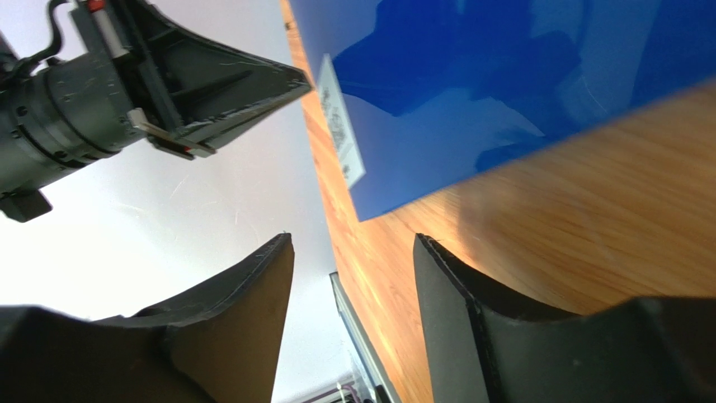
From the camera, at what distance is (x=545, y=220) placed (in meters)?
0.10

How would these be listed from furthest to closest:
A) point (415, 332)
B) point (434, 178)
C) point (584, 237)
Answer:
point (415, 332), point (434, 178), point (584, 237)

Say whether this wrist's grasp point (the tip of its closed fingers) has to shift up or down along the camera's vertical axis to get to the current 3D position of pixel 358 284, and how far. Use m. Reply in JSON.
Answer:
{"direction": "down", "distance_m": 0.079}

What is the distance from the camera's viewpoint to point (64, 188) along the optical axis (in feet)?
1.41

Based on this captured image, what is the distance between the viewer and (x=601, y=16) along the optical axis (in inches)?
2.77

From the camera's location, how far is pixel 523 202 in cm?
10.9

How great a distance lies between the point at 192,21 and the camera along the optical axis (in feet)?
1.32

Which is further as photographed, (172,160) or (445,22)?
(172,160)

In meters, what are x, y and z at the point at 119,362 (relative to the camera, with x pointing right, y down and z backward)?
(-0.031, 0.021, -0.047)

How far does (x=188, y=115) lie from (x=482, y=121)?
0.562 feet

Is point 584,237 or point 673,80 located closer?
point 673,80

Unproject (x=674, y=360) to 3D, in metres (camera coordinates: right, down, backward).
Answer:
(0.028, 0.014, -0.031)

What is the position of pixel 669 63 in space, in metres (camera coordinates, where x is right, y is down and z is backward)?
(0.055, -0.024, -0.062)

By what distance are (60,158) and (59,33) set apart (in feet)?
0.27

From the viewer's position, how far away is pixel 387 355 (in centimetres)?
37.2

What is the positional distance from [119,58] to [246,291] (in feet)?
0.60

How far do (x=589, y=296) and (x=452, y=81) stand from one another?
7.6 cm

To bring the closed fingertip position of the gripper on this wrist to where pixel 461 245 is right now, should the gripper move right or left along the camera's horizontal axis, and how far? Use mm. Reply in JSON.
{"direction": "right", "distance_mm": 47}

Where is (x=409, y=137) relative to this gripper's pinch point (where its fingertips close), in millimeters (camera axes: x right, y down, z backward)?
(26, -45, -12)

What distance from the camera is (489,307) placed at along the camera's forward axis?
0.07m

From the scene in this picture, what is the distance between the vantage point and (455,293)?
86 millimetres

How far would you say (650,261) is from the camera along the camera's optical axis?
2.98 inches

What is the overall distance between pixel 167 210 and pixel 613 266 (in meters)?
0.51

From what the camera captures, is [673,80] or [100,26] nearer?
[673,80]

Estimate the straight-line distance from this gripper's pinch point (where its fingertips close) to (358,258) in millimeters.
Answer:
222

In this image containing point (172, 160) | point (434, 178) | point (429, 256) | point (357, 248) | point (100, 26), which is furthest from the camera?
point (172, 160)

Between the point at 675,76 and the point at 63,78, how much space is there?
0.27 m
